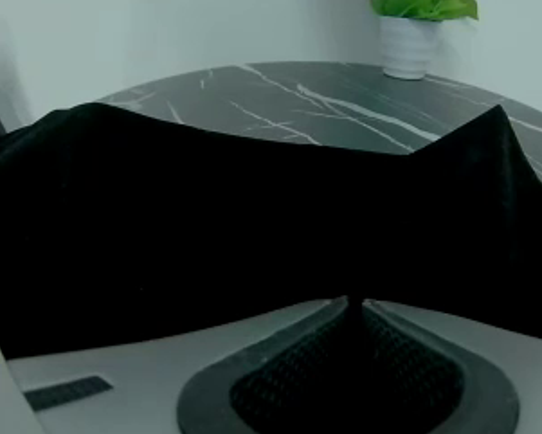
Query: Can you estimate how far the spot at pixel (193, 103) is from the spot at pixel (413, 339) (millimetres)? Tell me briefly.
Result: Straight line: 358mm.
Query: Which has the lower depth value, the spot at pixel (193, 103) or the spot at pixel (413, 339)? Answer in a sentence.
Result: The spot at pixel (413, 339) is nearer.
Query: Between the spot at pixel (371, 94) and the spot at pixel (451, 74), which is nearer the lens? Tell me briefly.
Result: The spot at pixel (371, 94).
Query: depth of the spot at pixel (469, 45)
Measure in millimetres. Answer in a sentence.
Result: It's about 355mm away.
